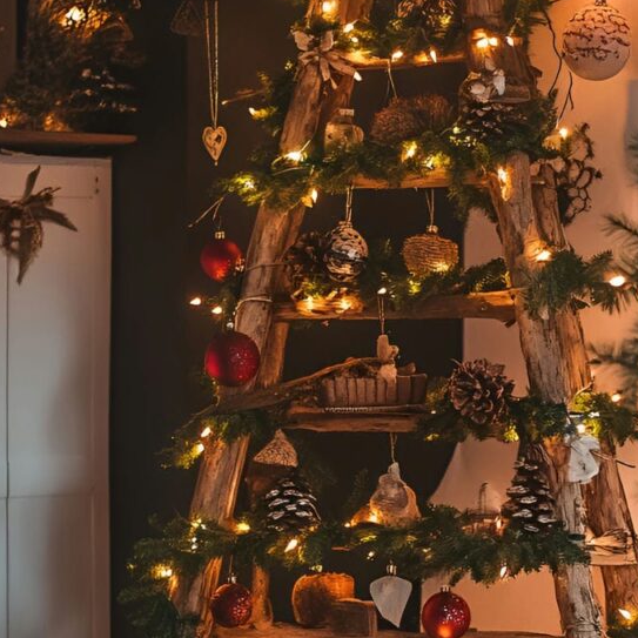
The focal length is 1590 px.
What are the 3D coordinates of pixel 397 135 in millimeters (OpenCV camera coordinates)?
(167, -387, 3379)

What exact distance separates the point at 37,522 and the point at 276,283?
111 centimetres

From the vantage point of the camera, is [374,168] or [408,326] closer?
[374,168]

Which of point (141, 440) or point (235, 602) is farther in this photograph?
point (141, 440)

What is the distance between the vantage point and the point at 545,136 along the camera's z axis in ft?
11.0

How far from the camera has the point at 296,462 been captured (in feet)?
11.3

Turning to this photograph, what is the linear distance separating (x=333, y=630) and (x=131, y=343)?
117 centimetres

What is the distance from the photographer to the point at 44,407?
13.7 ft

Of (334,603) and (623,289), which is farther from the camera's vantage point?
(334,603)

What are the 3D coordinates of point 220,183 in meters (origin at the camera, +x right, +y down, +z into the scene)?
(-0.22, -0.30, 3.56)

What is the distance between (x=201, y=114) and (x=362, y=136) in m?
0.70

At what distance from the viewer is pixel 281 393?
338cm

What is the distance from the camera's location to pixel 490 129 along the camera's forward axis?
10.7 ft

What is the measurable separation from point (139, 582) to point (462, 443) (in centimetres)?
94

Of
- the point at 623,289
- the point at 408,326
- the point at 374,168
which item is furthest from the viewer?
the point at 408,326

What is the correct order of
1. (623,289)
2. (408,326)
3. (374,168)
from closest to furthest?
1. (623,289)
2. (374,168)
3. (408,326)

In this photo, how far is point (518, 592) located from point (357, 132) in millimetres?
1217

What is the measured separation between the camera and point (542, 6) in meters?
3.50

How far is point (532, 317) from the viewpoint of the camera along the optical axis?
10.4ft

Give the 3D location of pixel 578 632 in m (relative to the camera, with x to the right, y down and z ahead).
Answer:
(0.52, 0.62, 3.12)

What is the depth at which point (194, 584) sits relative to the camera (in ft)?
11.2

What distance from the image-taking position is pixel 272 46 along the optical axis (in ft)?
13.3

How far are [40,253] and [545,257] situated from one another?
4.97 feet
